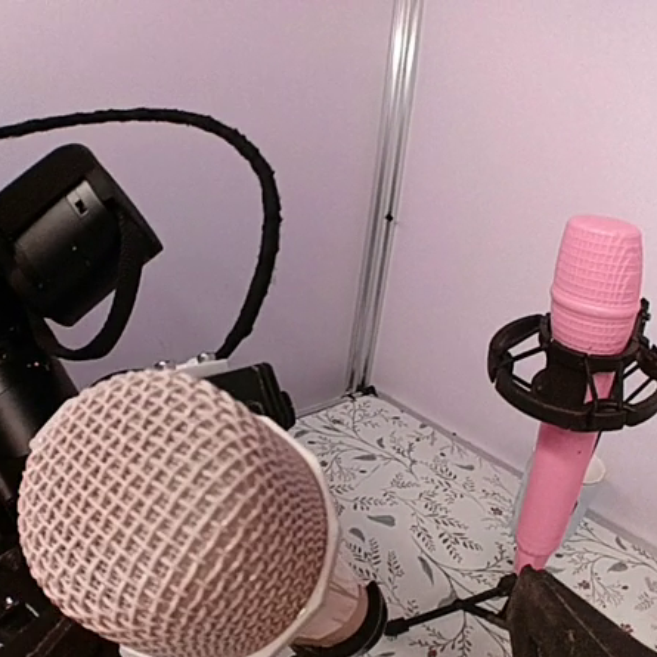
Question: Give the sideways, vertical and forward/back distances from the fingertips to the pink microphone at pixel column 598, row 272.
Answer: Right: 12.5 cm, up: 3.7 cm, forward: 12.4 cm.

